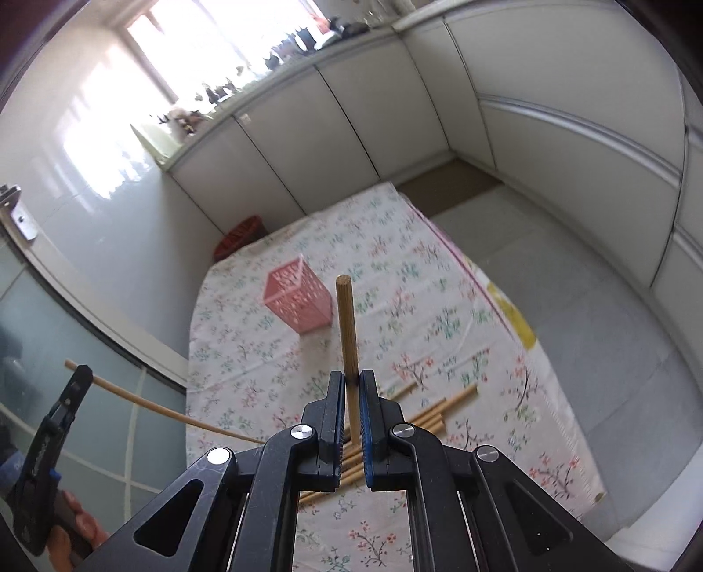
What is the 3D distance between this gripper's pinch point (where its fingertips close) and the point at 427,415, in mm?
190

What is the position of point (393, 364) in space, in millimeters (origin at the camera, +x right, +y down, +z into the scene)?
(52, 73, 346)

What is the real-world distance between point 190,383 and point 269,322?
24.4 centimetres

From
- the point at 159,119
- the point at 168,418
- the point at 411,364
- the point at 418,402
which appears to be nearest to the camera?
the point at 418,402

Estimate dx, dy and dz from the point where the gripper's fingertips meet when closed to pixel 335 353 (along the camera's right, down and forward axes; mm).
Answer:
(-28, 31, 275)

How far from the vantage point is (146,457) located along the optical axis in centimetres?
33.1

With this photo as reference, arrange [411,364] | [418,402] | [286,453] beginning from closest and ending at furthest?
1. [286,453]
2. [418,402]
3. [411,364]

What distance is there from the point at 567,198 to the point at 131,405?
118.9cm

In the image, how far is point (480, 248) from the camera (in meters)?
0.80

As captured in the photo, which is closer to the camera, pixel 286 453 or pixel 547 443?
pixel 286 453

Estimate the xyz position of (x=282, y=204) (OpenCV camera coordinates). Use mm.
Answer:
(-335, -497, 1183)

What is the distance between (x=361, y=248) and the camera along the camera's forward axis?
53.1 centimetres

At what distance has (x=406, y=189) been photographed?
1.22 m

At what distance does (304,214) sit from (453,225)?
0.71 metres

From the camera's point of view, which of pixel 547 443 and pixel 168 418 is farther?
pixel 168 418

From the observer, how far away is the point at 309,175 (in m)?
1.11

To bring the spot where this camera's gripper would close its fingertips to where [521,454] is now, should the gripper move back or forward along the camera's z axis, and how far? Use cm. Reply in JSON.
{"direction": "forward", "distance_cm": 7.4}

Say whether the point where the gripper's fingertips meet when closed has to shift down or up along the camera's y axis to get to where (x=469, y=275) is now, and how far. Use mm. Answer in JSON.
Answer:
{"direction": "up", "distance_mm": 85}

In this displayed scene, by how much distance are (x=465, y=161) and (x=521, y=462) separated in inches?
54.16

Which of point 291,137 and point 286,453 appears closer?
point 286,453

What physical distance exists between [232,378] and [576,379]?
0.75 metres

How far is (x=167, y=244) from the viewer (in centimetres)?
79.8

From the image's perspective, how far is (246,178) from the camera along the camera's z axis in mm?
1051

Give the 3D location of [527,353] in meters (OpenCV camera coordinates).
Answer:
(0.199, 0.050, 0.260)

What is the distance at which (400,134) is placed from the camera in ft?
3.44

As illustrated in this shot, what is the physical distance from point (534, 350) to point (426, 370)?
0.446 ft

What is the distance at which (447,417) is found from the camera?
271 mm
